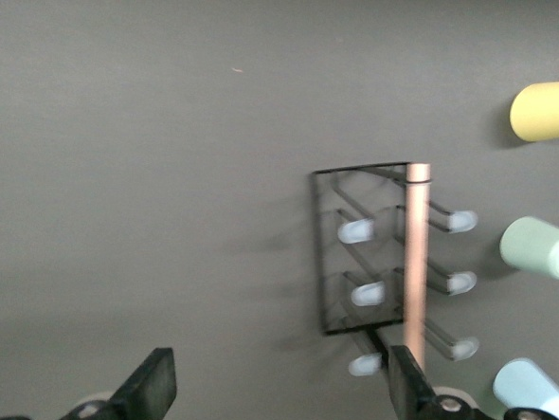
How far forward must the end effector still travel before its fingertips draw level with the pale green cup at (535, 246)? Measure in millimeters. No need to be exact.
312 mm

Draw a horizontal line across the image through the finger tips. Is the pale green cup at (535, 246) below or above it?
above

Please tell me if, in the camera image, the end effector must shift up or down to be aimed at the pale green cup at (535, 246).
up

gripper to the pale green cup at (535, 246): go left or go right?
right

